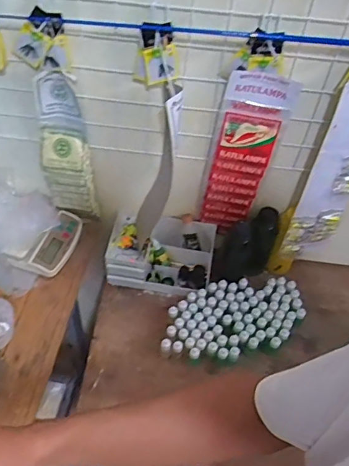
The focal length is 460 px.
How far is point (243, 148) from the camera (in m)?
0.877
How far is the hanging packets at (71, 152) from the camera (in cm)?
92.4
